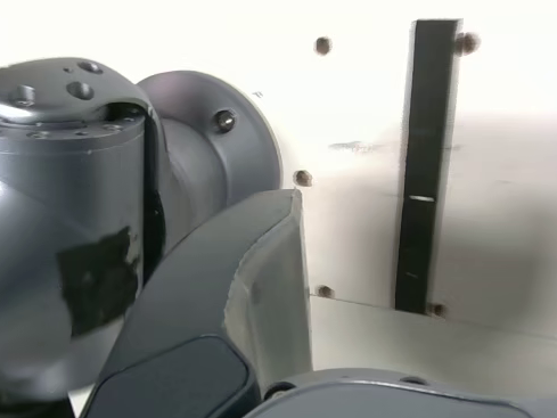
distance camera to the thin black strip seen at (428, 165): 214 millimeters
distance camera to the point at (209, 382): 66 millimeters
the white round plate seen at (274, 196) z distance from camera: Not found
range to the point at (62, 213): 140 millimeters
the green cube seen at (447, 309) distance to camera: Not visible
